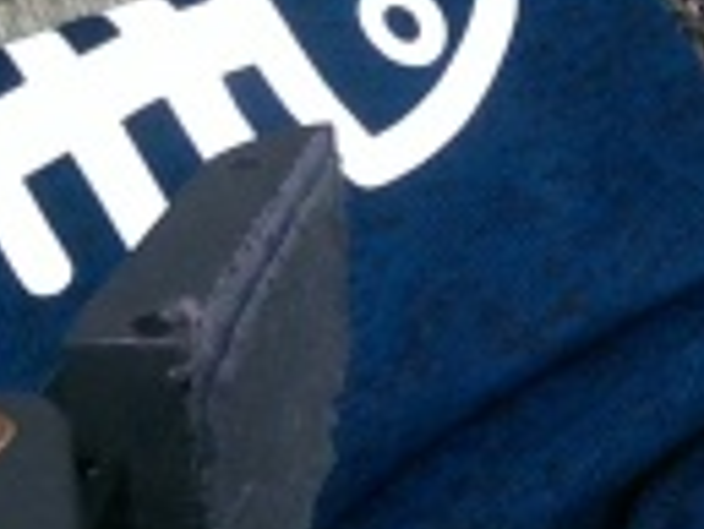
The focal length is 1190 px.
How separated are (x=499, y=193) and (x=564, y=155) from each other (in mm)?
19

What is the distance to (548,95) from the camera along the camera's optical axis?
253 millimetres

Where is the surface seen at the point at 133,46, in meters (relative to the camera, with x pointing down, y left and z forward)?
(-0.042, 0.041, 0.233)

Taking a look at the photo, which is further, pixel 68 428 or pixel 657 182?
pixel 657 182

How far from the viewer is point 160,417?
7.4 centimetres

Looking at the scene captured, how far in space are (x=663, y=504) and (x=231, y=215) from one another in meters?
0.16

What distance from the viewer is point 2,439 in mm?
72

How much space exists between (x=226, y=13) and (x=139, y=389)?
0.17 m

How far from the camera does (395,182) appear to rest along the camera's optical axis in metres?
0.23

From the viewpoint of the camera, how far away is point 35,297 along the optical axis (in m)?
0.22

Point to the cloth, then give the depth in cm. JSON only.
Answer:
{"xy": [504, 220], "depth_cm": 23.2}

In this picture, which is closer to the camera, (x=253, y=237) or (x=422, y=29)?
(x=253, y=237)

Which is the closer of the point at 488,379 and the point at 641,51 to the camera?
the point at 488,379

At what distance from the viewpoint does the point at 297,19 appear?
24.2cm

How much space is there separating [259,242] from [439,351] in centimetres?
13.5

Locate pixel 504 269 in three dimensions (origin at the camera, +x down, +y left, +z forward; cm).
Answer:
(0.1, -2.9, 22.6)

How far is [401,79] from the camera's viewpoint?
0.807 ft

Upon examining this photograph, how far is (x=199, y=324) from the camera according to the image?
7.4 cm
